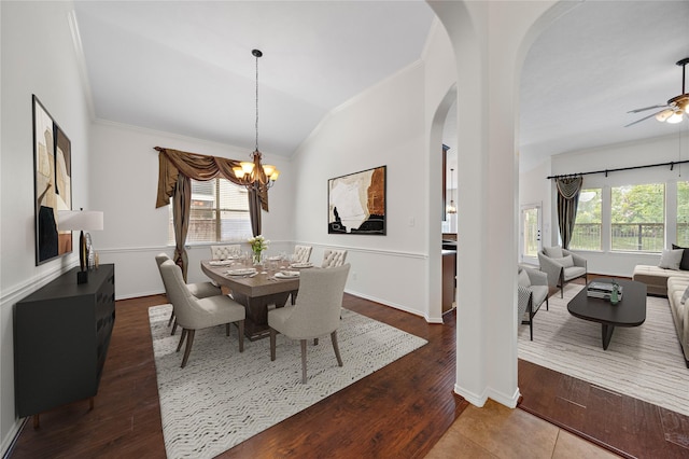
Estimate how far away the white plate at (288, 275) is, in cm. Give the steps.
Opposite edges: (274, 274), (299, 274)
Physical size ~ 25.7 cm
Size in pixels = 299 - 274 = 25 px
Focal length ~ 260 px
Depth = focal length * physical size / size in pixels = 260 * 25.7 / 25 = 267.3 cm
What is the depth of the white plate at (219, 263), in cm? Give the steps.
Opposite edges: (208, 262), (232, 262)
Physical size ~ 32.0 cm
Size in pixels = 232 - 208 = 24 px
Depth = focal length * physical size / size in pixels = 260 * 32.0 / 24 = 346.7 cm
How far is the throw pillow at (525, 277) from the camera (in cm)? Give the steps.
Opposite edges: (520, 265), (521, 287)
Physical size ~ 26.2 cm
Size in pixels = sqrt((521 - 520)**2 + (287 - 265)**2) = 22 px
Depth = focal length * physical size / size in pixels = 260 * 26.2 / 22 = 309.6 cm
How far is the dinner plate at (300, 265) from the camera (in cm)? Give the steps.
Opposite edges: (290, 266), (313, 265)
Physical size ~ 28.8 cm
Size in pixels = sqrt((313 - 290)**2 + (266 - 265)**2) = 23 px
Depth = focal length * physical size / size in pixels = 260 * 28.8 / 23 = 325.6 cm
